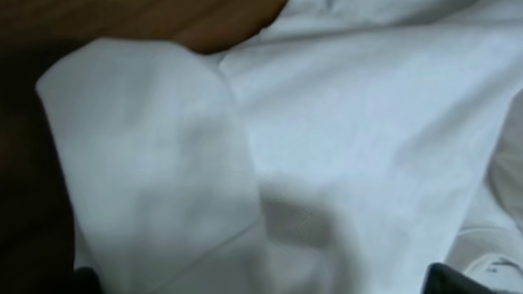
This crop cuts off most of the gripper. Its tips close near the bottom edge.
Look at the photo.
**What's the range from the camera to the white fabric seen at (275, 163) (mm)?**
124

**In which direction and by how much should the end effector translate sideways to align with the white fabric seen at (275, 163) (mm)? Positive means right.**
+8

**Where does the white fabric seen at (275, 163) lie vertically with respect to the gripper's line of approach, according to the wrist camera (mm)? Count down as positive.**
-16

